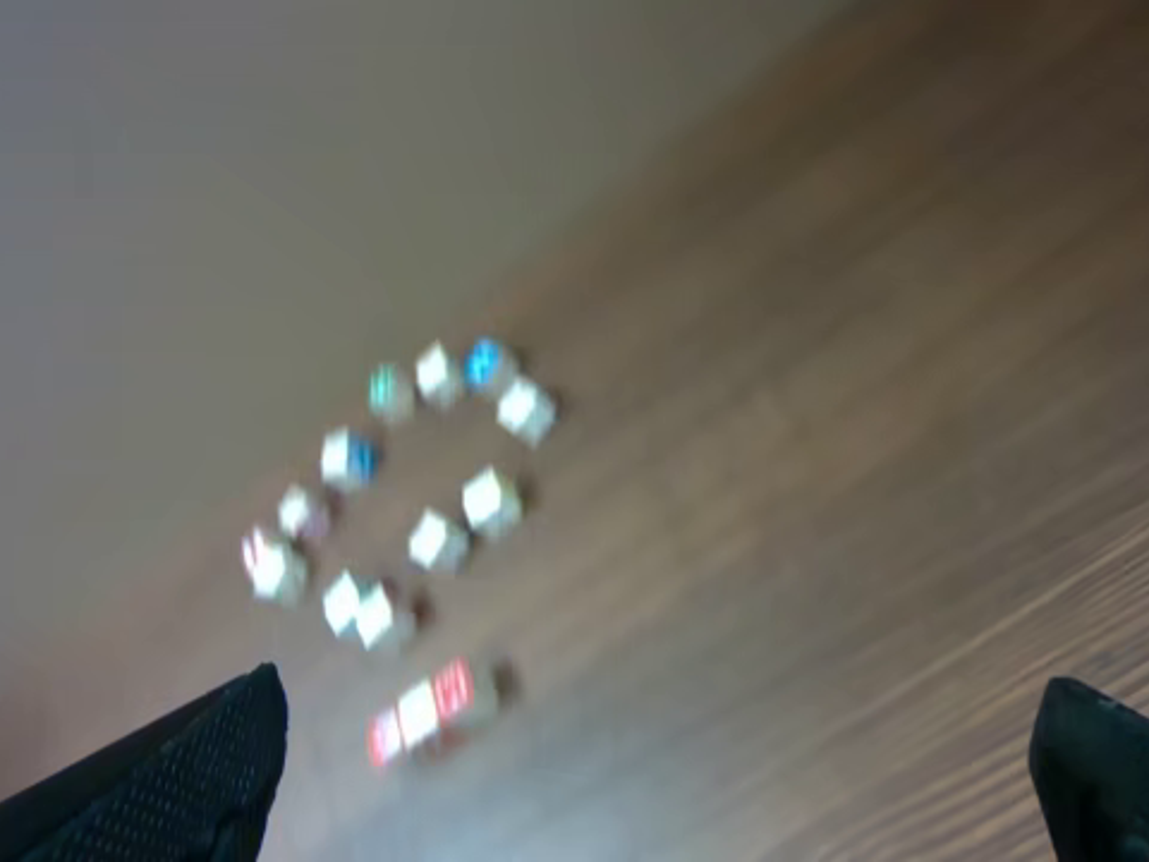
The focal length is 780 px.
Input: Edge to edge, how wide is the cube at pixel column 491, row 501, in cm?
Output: Something like 4.5 cm.
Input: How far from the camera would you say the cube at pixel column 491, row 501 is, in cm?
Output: 58.4 cm from the camera.
